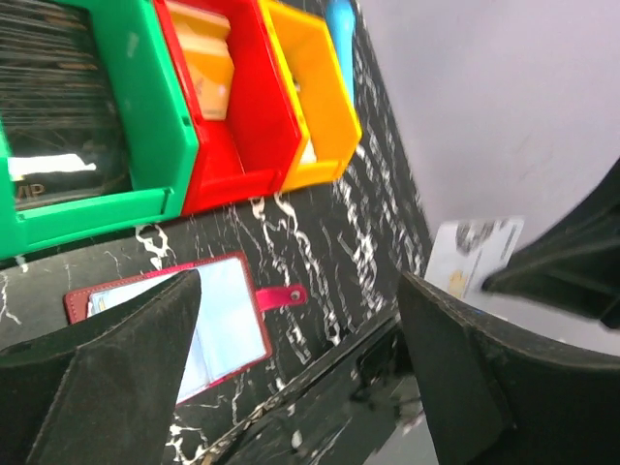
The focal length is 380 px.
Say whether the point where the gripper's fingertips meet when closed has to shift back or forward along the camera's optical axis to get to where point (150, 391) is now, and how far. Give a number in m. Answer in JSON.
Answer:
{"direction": "back", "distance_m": 0.046}

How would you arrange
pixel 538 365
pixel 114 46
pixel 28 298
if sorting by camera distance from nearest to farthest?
pixel 538 365
pixel 28 298
pixel 114 46

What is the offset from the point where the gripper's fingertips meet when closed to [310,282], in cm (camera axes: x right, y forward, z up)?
(1.1, 29.3, -3.6)

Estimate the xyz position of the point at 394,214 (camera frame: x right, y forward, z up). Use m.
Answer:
(0.157, 0.648, 0.036)

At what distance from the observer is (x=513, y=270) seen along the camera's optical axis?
0.755 ft

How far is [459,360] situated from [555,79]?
68.4 cm

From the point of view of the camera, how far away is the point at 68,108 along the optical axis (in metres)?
0.259

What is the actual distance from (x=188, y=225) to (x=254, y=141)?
0.355 ft

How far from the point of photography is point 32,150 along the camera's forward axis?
0.240 metres

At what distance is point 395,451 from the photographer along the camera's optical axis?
1.641 feet

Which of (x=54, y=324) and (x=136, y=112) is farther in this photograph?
(x=136, y=112)

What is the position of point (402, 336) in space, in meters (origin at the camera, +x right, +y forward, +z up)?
(0.144, 0.548, -0.146)

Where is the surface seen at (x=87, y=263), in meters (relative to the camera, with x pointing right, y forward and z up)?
(-0.151, 0.265, -0.019)

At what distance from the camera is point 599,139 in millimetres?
580

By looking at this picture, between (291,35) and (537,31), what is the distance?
1.447 ft

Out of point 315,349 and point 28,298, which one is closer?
point 28,298

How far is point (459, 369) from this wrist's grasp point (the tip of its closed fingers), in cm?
7.1

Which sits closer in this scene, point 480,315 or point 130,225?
point 480,315

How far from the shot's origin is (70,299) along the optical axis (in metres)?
0.250

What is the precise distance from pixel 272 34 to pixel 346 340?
1.146 ft

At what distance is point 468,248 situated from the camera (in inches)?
8.66

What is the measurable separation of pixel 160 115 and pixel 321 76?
246 mm

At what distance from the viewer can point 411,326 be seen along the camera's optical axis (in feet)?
0.439

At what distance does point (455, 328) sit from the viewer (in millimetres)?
95

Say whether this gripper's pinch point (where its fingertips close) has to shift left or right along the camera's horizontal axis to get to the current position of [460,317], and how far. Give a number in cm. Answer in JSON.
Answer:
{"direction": "right", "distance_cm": 4.2}

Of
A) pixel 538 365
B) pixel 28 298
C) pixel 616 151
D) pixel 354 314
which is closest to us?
pixel 538 365

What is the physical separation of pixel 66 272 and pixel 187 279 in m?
0.167
